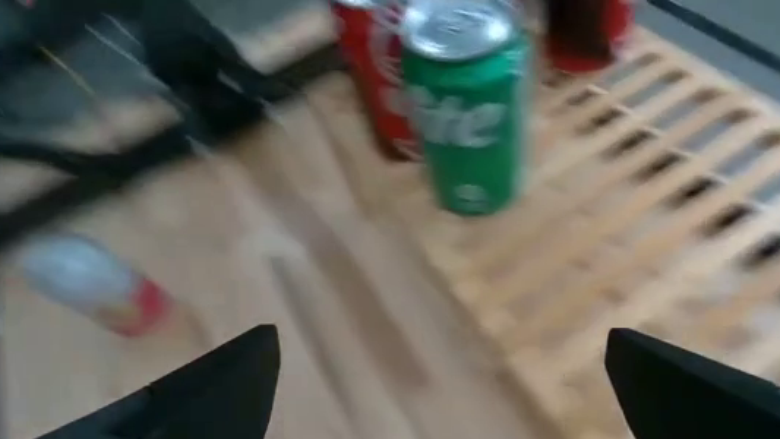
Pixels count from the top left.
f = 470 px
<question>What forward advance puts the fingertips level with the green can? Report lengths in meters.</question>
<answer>0.144 m</answer>
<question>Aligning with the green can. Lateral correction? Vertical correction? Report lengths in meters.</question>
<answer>right: 0.017 m, up: 0.045 m</answer>
